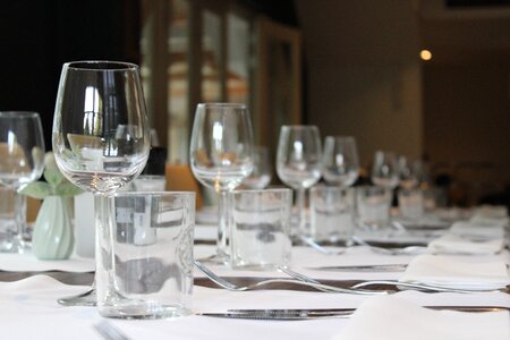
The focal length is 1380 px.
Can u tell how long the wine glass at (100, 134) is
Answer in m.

0.21

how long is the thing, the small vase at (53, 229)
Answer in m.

0.07

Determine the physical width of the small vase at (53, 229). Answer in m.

0.04

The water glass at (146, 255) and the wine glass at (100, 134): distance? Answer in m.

0.12

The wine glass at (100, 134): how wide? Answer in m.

0.08

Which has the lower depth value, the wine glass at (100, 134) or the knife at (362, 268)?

wine glass

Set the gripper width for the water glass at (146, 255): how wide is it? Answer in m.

0.08

